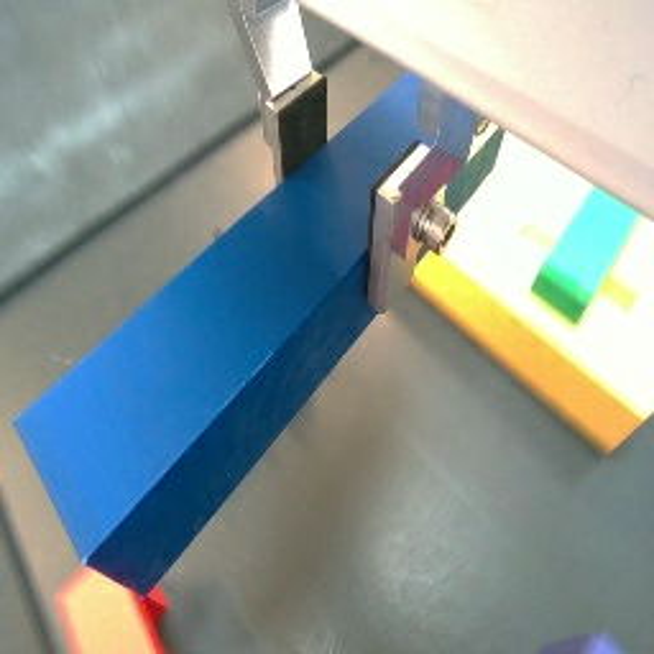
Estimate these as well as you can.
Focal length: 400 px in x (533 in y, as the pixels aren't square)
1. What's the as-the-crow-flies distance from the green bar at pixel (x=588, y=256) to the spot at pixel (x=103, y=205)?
roughly 462 mm
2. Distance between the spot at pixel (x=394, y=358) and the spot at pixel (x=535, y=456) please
roughly 124 mm
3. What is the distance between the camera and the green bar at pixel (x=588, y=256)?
roughly 290 mm
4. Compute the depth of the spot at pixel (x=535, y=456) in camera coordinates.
roughly 309 mm
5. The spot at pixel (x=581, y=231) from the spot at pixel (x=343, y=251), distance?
roughly 270 mm
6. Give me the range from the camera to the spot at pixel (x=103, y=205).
roughly 434 mm
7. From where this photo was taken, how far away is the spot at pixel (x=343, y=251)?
roughly 117 mm
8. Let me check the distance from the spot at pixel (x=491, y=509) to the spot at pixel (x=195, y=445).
roughly 266 mm
